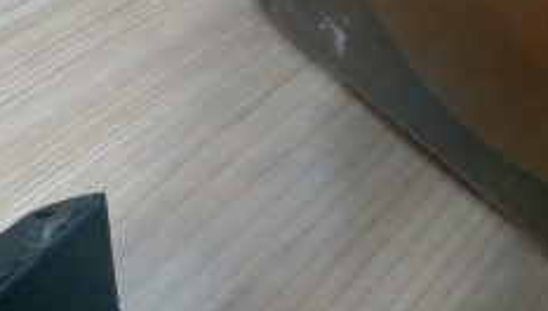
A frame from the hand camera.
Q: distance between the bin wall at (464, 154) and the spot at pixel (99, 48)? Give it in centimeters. 11.4 cm
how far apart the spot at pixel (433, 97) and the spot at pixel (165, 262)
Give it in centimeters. 7.5 cm
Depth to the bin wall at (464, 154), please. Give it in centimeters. 12.9 cm
